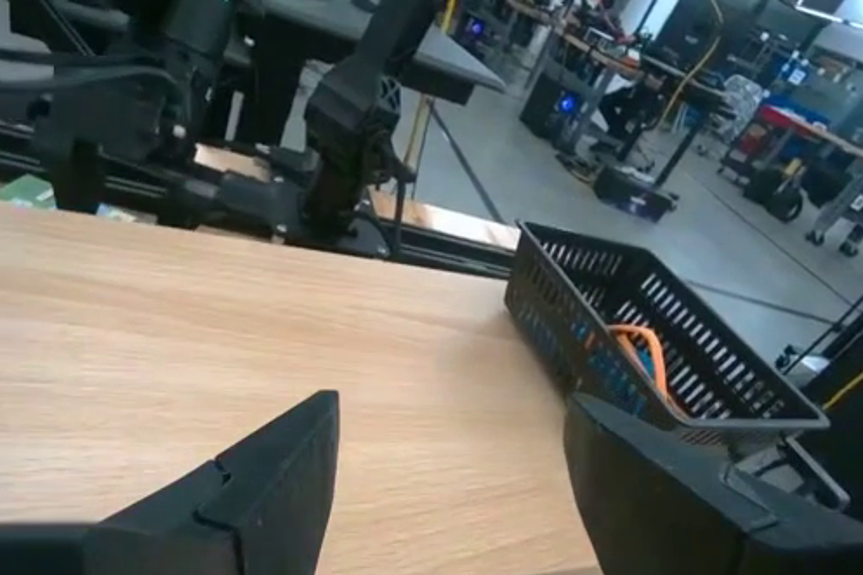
The distance from the fingertips to the pale wooden board seen at [89, 346] is 17 cm.
